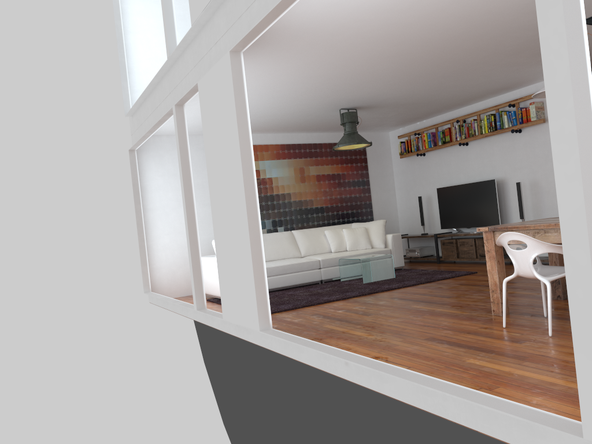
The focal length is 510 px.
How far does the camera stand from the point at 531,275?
141 inches

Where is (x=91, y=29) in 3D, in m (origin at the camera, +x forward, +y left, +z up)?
(8.30, 3.31, 3.12)

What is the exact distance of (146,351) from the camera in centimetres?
842

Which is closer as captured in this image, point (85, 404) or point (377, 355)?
point (377, 355)

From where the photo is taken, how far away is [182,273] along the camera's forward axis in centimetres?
793

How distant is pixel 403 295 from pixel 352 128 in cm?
270

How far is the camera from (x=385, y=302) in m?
5.41

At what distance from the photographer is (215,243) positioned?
447 centimetres

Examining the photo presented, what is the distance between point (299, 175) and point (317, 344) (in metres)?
5.99

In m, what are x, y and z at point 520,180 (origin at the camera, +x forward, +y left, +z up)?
(7.49, -3.28, 0.60)

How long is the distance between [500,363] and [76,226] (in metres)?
7.34

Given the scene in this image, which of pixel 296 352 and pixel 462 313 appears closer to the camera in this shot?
pixel 296 352

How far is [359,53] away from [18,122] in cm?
566

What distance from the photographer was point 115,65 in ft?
28.8

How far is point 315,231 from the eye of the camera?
8.23 metres

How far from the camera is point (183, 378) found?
8418 mm

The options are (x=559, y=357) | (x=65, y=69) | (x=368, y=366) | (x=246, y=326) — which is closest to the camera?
(x=368, y=366)

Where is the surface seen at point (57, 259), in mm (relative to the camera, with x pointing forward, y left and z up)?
(8164, 3797, -594)

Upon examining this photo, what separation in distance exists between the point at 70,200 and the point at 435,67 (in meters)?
6.11

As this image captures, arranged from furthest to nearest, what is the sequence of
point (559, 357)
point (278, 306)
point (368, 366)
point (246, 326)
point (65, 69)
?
1. point (65, 69)
2. point (278, 306)
3. point (246, 326)
4. point (559, 357)
5. point (368, 366)

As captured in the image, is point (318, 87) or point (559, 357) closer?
point (559, 357)

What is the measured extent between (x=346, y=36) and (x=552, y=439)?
3.60 m

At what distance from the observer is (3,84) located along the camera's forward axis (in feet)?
24.8
